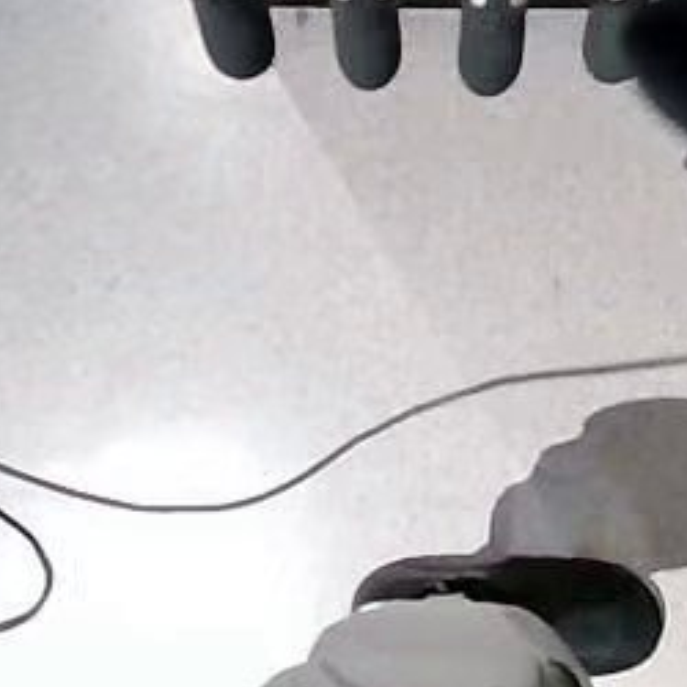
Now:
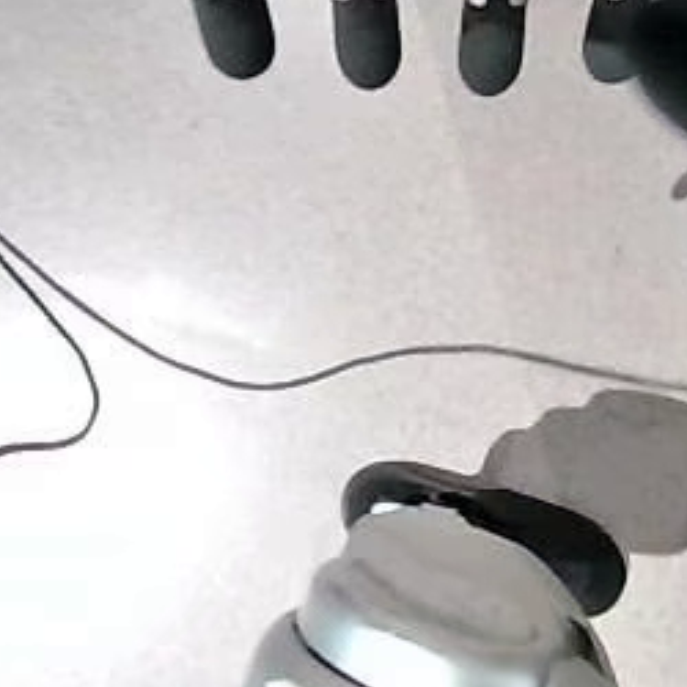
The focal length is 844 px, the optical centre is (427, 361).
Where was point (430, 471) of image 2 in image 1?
[430, 561]
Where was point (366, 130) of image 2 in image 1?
[280, 241]
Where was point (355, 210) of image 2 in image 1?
[288, 320]
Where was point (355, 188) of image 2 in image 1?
[282, 299]
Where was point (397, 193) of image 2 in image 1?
[324, 292]
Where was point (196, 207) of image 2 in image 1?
[133, 363]
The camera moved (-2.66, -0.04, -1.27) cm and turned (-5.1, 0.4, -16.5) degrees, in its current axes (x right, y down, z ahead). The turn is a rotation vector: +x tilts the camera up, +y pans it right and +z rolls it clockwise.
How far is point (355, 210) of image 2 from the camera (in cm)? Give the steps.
Same point in image 1: (288, 320)
Lens distortion: small
Corrected for the turn = (288, 320) rotated by (5.1, -0.4, 16.5) degrees = (309, 206)
Shift in x = 309 - 355 = -46 px
Pixels from centre = 309 - 427 = -118 px
Depth = (focal length · move right - pixels from centre · move ahead) / shift = (844 · (-2.66) - (-118) · (-1.27)) / (-46) = (-2245.04 - 149.86) / (-46) = -2394.9 / (-46) = 52.1 cm
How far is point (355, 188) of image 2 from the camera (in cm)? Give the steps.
Same point in image 1: (282, 299)
Lens distortion: small
Corrected for the turn = (282, 299) rotated by (5.1, -0.4, 16.5) degrees = (309, 183)
Shift in x = 309 - 355 = -46 px
Pixels from centre = 309 - 427 = -118 px
Depth = (focal length · move right - pixels from centre · move ahead) / shift = (844 · (-2.66) - (-118) · (-1.27)) / (-46) = (-2245.04 - 149.86) / (-46) = -2394.9 / (-46) = 52.1 cm
